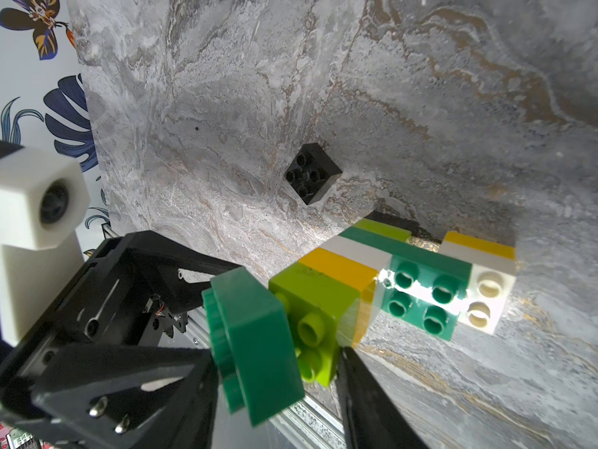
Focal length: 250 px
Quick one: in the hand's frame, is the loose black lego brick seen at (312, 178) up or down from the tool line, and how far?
It's 0.029m up.
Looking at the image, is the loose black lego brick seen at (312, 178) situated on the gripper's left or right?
Going by the photo, right.
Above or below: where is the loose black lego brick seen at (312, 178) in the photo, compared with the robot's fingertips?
In the photo, the loose black lego brick seen at (312, 178) is above the robot's fingertips.
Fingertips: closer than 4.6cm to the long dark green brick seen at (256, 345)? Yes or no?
Yes.
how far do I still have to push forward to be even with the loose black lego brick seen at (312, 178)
About 0.118m, forward only.
